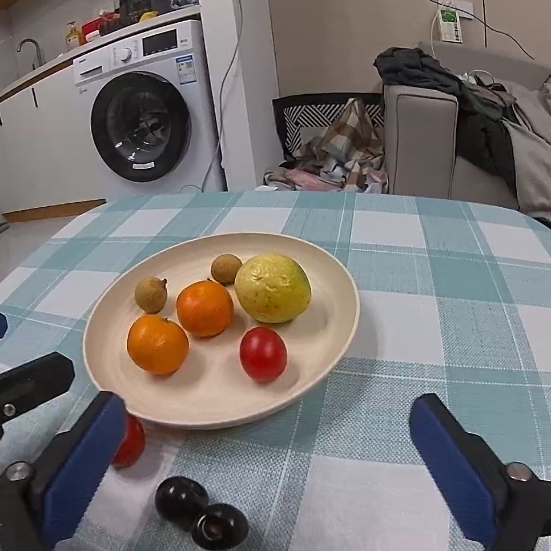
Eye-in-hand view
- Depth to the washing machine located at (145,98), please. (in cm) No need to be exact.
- The camera sees the washing machine located at (145,98) at a depth of 129 cm.
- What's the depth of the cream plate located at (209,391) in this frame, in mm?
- The distance from the camera to the cream plate located at (209,391) is 213 mm.
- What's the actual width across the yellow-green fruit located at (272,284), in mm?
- To grasp the yellow-green fruit located at (272,284), the gripper must open about 50 mm.
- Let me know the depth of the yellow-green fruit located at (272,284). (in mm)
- The yellow-green fruit located at (272,284) has a depth from the camera of 231 mm.
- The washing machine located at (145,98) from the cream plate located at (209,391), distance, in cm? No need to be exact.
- The washing machine located at (145,98) and the cream plate located at (209,391) are 152 cm apart.
